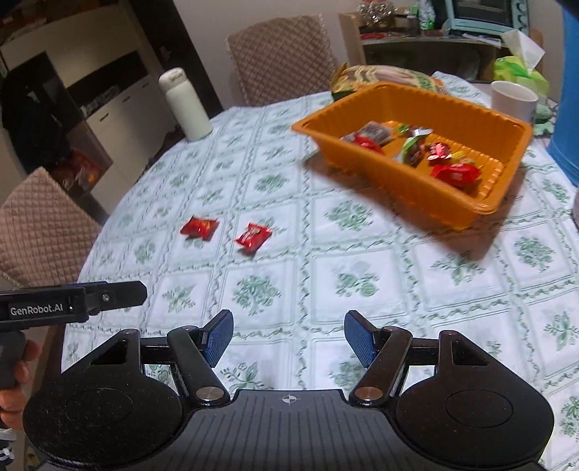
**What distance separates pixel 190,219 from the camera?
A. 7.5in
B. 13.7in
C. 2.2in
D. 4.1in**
B. 13.7in

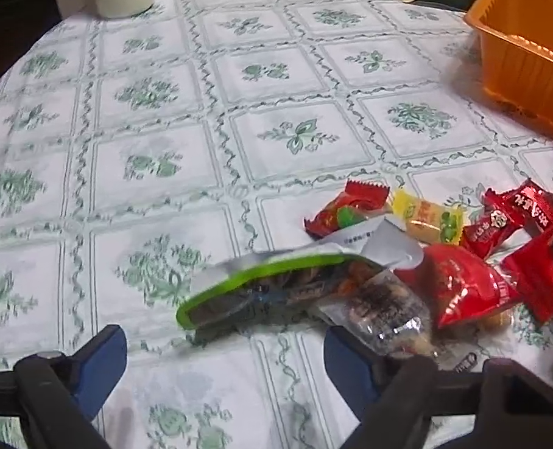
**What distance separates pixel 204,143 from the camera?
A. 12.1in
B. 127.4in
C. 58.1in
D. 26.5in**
A. 12.1in

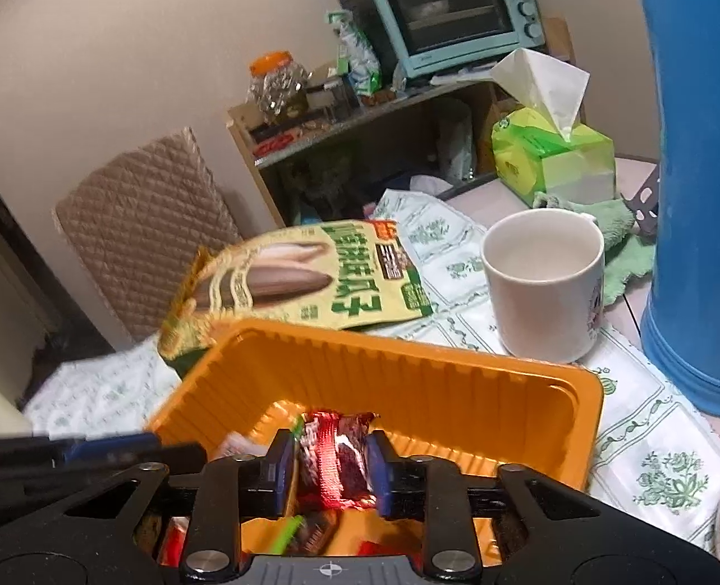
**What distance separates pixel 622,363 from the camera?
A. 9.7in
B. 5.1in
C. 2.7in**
A. 9.7in

